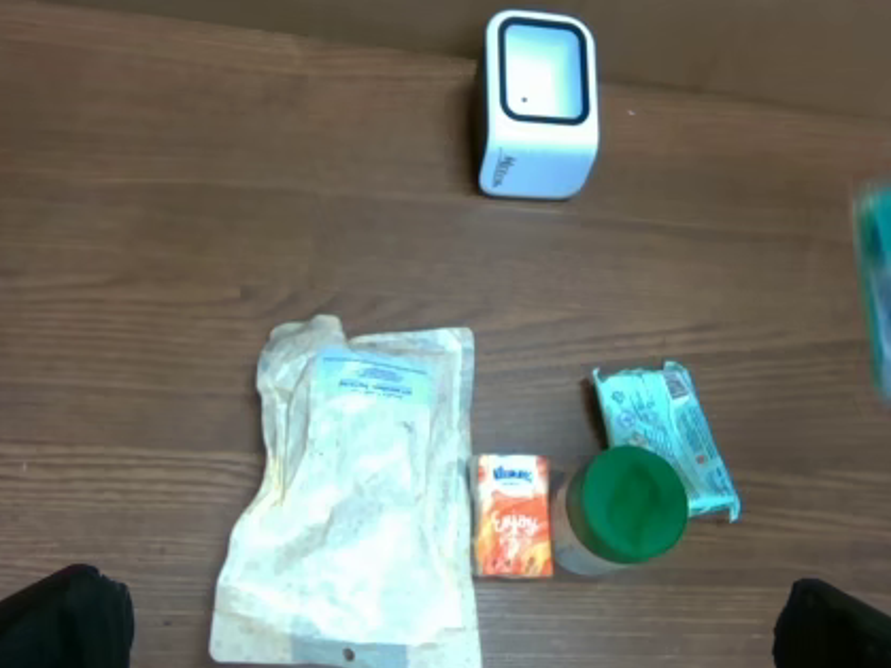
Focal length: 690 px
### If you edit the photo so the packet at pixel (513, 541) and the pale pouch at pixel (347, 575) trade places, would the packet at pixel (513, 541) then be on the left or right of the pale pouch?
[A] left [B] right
A

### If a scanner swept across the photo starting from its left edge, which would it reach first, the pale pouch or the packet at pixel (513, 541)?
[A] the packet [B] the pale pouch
B

